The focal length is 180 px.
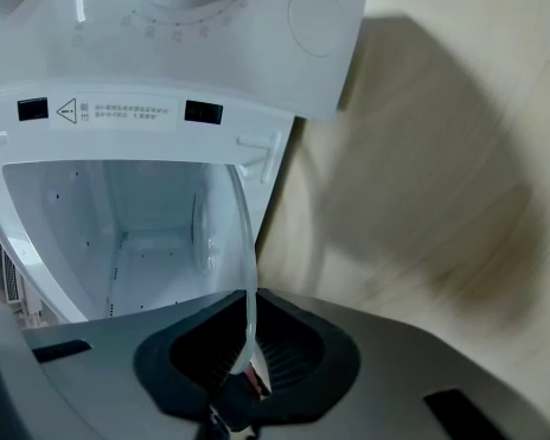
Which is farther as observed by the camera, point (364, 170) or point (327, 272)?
point (327, 272)

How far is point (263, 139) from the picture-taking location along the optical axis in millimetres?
121

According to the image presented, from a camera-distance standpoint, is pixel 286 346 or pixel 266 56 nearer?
pixel 266 56

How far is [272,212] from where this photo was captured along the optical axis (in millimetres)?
196

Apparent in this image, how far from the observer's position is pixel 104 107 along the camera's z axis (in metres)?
0.057

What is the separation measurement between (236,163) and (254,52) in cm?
7.5

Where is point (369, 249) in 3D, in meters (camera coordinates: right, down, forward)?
(0.059, 0.019, 0.108)

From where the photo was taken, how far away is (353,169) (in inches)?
4.41

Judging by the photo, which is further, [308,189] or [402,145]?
[308,189]

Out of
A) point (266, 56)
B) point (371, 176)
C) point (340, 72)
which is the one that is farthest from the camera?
point (371, 176)

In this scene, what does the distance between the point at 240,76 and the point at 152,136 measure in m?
0.063

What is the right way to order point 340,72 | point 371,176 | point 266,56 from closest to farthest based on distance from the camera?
point 266,56
point 340,72
point 371,176

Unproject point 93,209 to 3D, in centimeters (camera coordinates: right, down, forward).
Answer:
(-33.6, -1.2, 23.5)

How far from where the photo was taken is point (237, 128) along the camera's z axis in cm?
10.6

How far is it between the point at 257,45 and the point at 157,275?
415 mm

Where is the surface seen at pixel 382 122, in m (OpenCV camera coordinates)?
(0.065, -0.056, 0.091)

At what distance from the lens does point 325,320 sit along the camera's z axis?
7.7cm

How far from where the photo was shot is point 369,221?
10.7 cm

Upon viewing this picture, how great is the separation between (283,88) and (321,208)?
9.0cm

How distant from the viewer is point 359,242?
11.3 centimetres

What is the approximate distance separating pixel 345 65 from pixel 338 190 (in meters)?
0.079

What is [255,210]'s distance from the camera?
0.160 metres

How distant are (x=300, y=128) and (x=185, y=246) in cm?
37.9
